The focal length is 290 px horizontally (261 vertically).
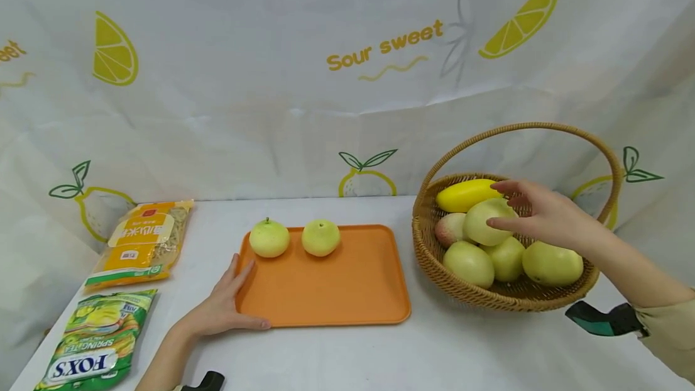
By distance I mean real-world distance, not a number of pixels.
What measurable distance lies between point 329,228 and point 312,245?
4.6 centimetres

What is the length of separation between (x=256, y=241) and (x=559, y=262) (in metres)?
0.464

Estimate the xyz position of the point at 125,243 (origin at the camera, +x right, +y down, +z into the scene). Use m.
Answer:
(-0.429, 0.104, 0.540)

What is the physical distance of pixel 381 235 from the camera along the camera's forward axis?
59.8cm

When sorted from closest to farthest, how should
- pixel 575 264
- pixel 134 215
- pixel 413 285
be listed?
pixel 575 264 → pixel 413 285 → pixel 134 215

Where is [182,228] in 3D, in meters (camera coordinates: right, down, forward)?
(-0.346, 0.076, 0.594)

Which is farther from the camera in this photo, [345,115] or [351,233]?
[351,233]

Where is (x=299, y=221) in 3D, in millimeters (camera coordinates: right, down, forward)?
(-108, 66, 663)

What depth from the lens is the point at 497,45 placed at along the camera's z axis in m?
0.481

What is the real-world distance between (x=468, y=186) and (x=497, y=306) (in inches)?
9.69

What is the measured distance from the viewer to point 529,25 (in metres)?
0.473

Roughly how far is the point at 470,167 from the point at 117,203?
2.584 feet

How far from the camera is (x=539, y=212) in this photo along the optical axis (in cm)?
36.0

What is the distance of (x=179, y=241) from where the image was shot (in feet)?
1.890

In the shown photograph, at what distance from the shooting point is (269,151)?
1.907 ft

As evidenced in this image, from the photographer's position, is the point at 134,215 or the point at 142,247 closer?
the point at 142,247

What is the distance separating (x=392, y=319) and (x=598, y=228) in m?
0.302

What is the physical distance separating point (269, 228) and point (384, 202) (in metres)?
0.261

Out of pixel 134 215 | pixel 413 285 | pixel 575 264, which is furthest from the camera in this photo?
pixel 134 215

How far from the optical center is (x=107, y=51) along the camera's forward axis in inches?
15.91

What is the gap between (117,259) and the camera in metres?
0.516

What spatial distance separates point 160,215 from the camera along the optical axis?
1.940 ft

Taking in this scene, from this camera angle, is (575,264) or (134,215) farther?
(134,215)
